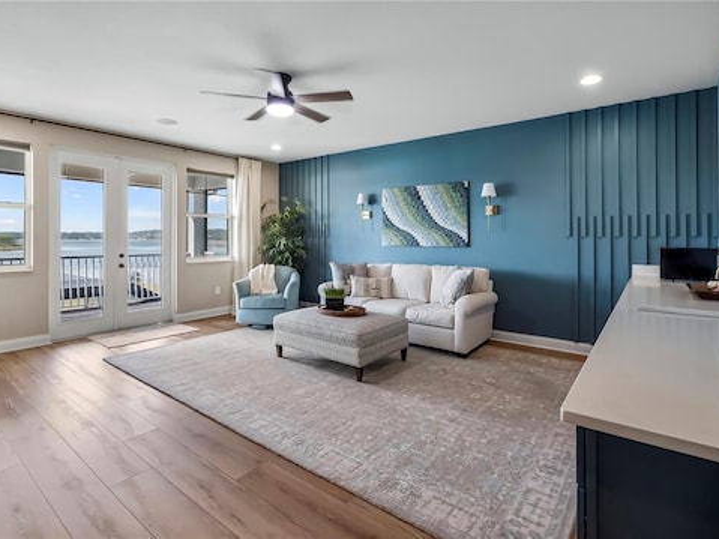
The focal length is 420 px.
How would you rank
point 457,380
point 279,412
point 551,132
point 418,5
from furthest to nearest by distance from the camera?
1. point 551,132
2. point 457,380
3. point 279,412
4. point 418,5

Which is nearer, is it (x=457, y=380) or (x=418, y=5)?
(x=418, y=5)

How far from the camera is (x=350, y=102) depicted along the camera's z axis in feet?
13.2

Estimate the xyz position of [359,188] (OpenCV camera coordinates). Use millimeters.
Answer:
(-6, -1182, 6106)

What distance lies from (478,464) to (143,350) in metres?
3.57

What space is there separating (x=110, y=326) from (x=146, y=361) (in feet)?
5.44

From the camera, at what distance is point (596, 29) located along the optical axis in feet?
8.72

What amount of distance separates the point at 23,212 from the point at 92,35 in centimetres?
278

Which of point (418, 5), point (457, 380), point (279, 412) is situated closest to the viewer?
point (418, 5)

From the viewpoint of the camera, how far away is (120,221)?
17.2 feet

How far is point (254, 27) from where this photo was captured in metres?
2.63

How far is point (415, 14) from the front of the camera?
250 cm

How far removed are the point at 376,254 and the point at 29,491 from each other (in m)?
4.59

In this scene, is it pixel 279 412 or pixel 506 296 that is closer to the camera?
pixel 279 412

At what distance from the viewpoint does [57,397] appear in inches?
121

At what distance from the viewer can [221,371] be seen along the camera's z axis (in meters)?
3.66

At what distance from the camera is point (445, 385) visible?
337cm

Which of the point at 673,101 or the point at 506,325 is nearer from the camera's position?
the point at 673,101

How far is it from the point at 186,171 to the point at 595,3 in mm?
5149

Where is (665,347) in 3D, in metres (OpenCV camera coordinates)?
(0.99, 0.25, 1.38)

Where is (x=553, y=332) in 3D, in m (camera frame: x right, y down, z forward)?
(2.08, 0.68, 4.54)

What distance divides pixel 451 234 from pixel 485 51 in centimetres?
251

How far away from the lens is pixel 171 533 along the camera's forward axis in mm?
1695
